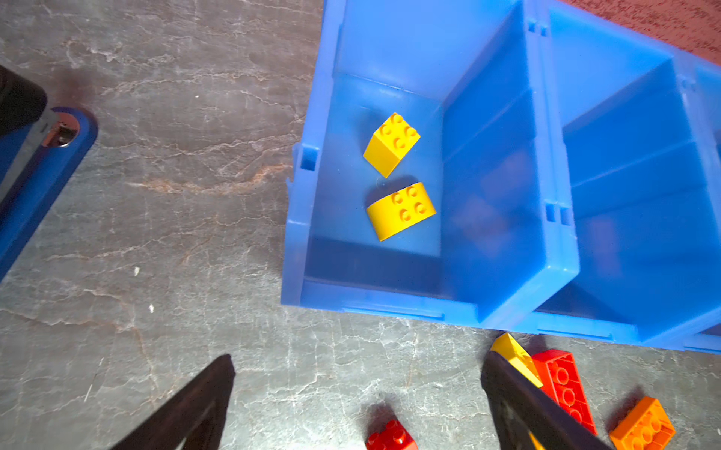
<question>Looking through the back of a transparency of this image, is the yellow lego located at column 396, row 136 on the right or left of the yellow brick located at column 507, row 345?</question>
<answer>right</answer>
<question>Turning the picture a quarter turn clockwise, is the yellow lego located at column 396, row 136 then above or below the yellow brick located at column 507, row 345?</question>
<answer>above</answer>
